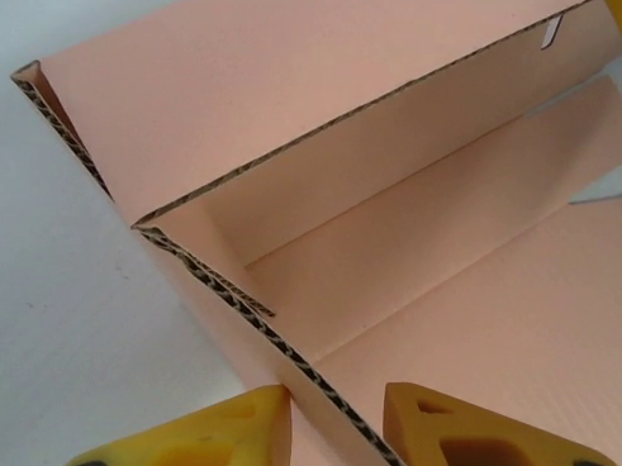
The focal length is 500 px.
<question>Which object, the surface at column 81, row 390 or the surface at column 335, row 80, has more distance to the camera?</question>
<answer>the surface at column 81, row 390</answer>
<question>Estimate the true distance between the surface at column 101, row 296 and the surface at column 200, row 172. Measure in centimeters.</question>
<answer>10.6 centimetres</answer>
<question>the surface at column 422, row 402 further from lens than the surface at column 101, row 296</question>
<answer>nope</answer>
<question>Can you tell me whether the surface at column 620, row 232 or the surface at column 275, row 95 is closer to the camera?</question>
<answer>the surface at column 275, row 95</answer>
